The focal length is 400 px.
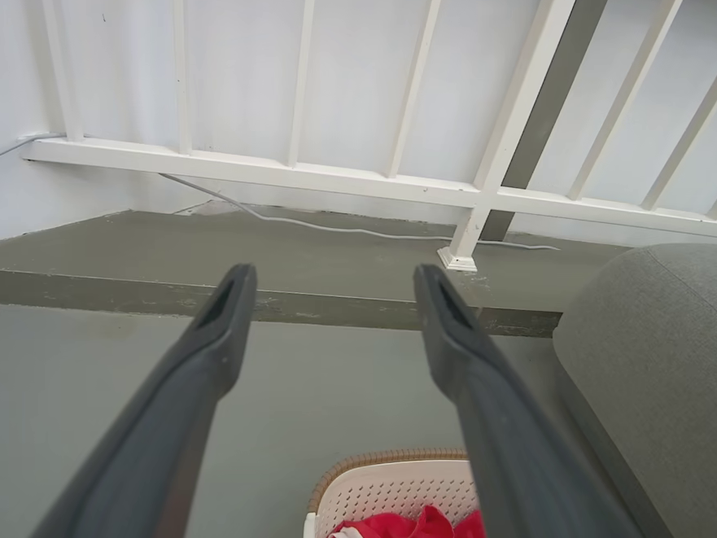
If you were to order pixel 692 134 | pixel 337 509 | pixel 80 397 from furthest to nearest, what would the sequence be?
pixel 692 134 → pixel 80 397 → pixel 337 509

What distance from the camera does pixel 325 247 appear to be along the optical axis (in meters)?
0.859

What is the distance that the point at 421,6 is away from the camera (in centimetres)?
80.7

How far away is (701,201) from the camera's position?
1025mm

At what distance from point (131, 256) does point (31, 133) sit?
265 millimetres

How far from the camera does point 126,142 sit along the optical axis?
739 mm

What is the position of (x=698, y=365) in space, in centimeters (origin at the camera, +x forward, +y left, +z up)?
(46.3, -37.4, -10.6)

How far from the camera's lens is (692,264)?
53.2 centimetres

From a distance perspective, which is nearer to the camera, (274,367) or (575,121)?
(274,367)

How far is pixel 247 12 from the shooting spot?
2.495 ft

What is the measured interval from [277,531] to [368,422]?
20.0 centimetres

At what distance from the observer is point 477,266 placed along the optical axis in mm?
919

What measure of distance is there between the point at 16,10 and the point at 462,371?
784mm

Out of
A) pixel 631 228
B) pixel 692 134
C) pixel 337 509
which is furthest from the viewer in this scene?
pixel 631 228

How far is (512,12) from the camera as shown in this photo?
844mm

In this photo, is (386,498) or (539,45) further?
(539,45)

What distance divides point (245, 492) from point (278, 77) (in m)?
0.785

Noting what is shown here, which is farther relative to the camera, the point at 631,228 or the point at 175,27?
the point at 631,228

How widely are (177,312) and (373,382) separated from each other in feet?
1.217

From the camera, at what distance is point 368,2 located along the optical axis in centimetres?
78.9

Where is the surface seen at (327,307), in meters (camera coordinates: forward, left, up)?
(0.740, 0.058, -0.070)

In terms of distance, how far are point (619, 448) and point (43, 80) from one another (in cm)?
100.5

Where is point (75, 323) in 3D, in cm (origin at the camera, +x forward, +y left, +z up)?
(64.0, 48.7, -9.5)
